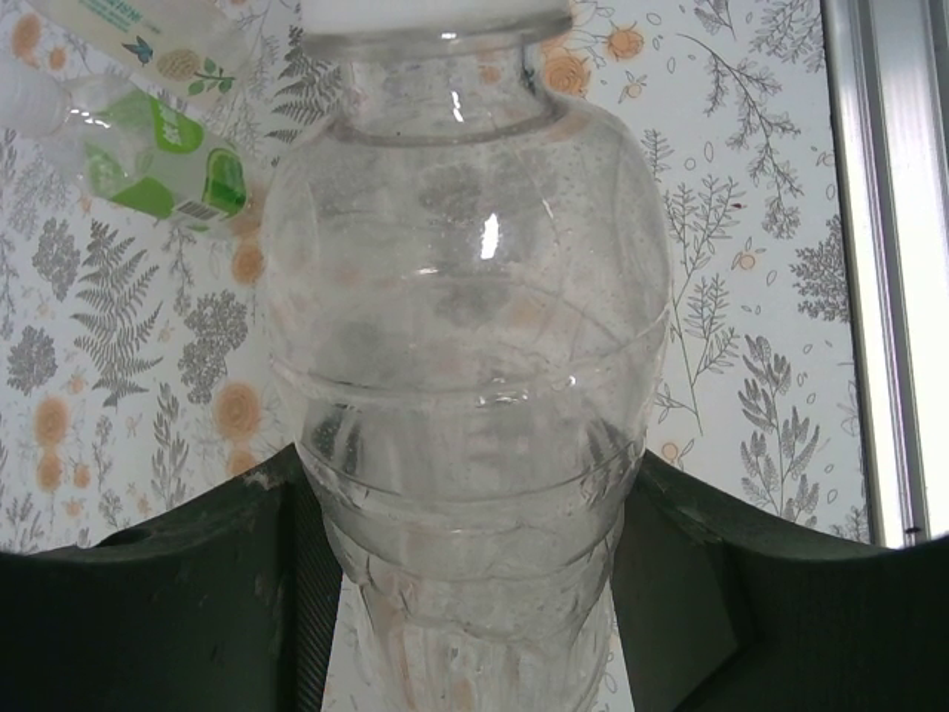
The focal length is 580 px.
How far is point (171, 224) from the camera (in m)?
0.449
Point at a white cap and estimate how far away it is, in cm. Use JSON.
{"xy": [34, 103], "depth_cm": 28.2}
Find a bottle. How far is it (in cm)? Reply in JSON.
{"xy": [137, 155], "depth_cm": 32.3}
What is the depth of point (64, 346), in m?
0.480
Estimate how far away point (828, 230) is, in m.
0.291
